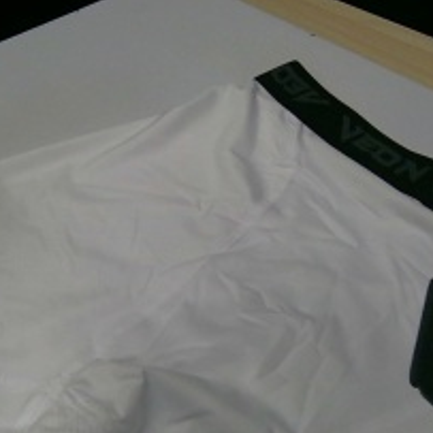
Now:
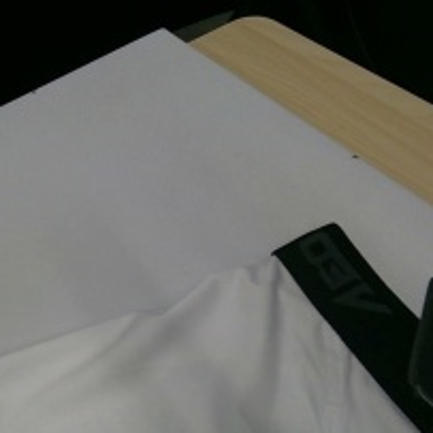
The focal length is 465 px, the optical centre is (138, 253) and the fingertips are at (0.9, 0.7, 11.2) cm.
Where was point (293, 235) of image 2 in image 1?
[267, 67]
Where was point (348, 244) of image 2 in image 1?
[305, 72]
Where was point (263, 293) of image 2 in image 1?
[246, 97]
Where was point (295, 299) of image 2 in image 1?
[267, 100]
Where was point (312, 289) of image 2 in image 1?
[278, 95]
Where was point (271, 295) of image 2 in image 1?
[251, 98]
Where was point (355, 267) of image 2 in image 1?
[308, 83]
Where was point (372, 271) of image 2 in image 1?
[319, 84]
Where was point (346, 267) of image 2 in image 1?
[302, 83]
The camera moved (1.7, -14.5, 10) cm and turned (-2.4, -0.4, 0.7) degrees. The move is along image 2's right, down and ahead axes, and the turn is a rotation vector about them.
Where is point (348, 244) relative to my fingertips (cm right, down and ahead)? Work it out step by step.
Match in image 1: (305, 72)
Lens distortion: small
Corrected for the turn = (305, 72) rotated by (2.4, 0.4, -0.7) degrees = (309, 47)
Disparity in y = 47 - 244 = -197 px
Pixels from centre = 47 - 253 = -206 px
Depth = (focal length * move down - pixels from centre * move ahead) / disparity = (465 * (-14.5) - (-206) * 10) / (-197) = (-6742.5 - (-2060)) / (-197) = -4682.5 / (-197) = 23.8 cm
Right of the camera = (x - centre x) * depth / focal length = (348 - 138) * 23.8 / 465 = 10.7 cm
Down from the camera = (y - centre y) * depth / focal length = (244 - 253) * 23.8 / 465 = -0.5 cm
From the fingertips = (right, down, depth) - fingertips = (10.7, -0.5, 23.8) - (0.9, 0.7, 11.2) = (9.8, -1.2, 12.6) cm
Would closing now pinch that exact spot? no
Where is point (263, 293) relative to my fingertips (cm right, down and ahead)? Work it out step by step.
Match in image 1: (246, 97)
Lens distortion: small
Corrected for the turn = (246, 97) rotated by (2.4, 0.4, -0.7) degrees = (249, 73)
Disparity in y = 73 - 293 = -220 px
Pixels from centre = 73 - 253 = -180 px
Depth = (focal length * move down - pixels from centre * move ahead) / disparity = (465 * (-14.5) - (-180) * 10) / (-220) = (-6742.5 - (-1800)) / (-220) = -4942.5 / (-220) = 22.5 cm
Right of the camera = (x - centre x) * depth / focal length = (263 - 138) * 22.5 / 465 = 6.0 cm
Down from the camera = (y - centre y) * depth / focal length = (293 - 253) * 22.5 / 465 = 1.9 cm
From the fingertips = (right, down, depth) - fingertips = (6.0, 1.9, 22.5) - (0.9, 0.7, 11.2) = (5.1, 1.2, 11.3) cm
Would closing now pinch that exact spot? no
